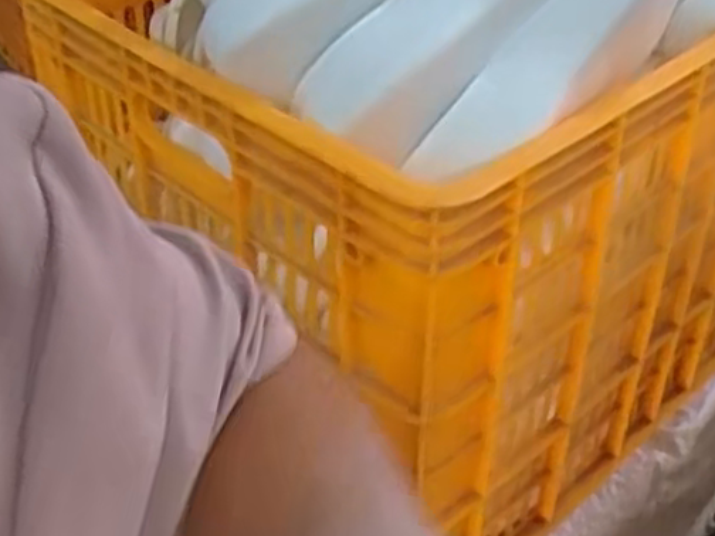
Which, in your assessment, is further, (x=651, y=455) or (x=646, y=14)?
(x=651, y=455)

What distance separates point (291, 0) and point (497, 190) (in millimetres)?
196

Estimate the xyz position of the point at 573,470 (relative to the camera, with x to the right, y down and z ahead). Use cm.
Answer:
(19.0, 17.6, 86.5)

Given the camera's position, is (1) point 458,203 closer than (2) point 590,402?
Yes

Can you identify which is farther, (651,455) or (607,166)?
(651,455)

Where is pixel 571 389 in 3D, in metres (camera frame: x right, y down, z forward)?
(0.161, 0.090, 0.739)

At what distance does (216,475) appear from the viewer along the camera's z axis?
335mm

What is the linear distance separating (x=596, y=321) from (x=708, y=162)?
0.153 metres

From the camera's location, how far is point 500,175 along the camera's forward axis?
511mm

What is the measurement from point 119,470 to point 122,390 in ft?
0.066

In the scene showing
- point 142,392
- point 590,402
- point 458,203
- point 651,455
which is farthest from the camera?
point 651,455

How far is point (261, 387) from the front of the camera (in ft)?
1.126

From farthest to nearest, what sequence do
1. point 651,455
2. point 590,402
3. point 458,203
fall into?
point 651,455, point 590,402, point 458,203

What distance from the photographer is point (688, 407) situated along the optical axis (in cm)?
93.5

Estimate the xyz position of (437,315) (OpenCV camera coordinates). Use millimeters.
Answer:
(47, 27, 572)

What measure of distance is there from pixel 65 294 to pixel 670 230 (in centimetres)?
58.8

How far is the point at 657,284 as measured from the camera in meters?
0.770

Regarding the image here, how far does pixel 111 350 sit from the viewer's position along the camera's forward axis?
0.762ft

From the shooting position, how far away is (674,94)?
24.85 inches

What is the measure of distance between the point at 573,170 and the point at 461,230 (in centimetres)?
9.6

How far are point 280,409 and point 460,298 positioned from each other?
9.77 inches

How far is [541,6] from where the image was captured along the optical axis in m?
0.564

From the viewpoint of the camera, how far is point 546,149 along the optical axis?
542 millimetres
